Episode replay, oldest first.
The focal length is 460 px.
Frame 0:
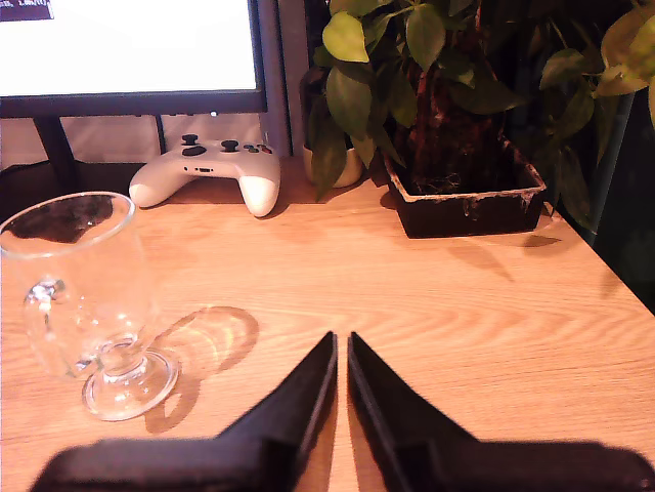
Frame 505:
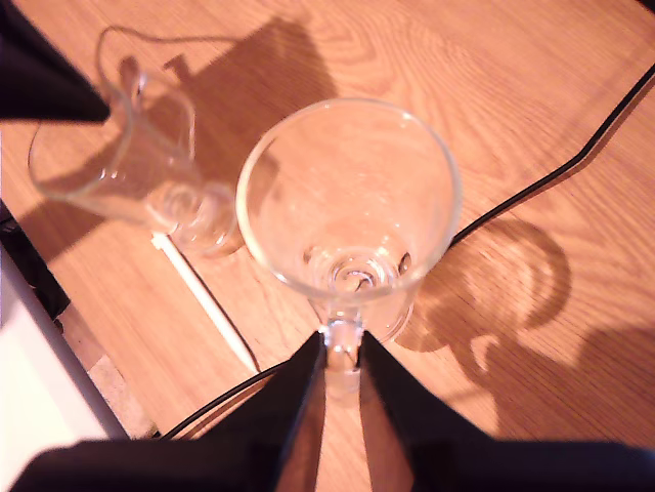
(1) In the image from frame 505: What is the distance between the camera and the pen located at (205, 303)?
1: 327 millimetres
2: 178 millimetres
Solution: 1
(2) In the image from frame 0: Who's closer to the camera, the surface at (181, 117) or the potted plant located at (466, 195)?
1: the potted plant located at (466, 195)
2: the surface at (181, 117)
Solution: 1
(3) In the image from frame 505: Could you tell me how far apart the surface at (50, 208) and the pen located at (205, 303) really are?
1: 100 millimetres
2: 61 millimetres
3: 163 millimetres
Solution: 3
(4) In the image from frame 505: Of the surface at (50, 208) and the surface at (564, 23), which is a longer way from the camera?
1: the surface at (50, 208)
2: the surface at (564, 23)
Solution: 1
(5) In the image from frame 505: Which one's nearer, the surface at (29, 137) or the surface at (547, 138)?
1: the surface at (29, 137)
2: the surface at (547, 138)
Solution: 2
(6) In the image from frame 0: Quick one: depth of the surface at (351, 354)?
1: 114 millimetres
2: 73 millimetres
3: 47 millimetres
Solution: 1
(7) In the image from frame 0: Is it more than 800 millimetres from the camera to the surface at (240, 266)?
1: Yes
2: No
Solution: 2
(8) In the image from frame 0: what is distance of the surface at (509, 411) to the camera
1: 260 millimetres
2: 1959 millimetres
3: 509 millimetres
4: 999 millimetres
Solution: 1
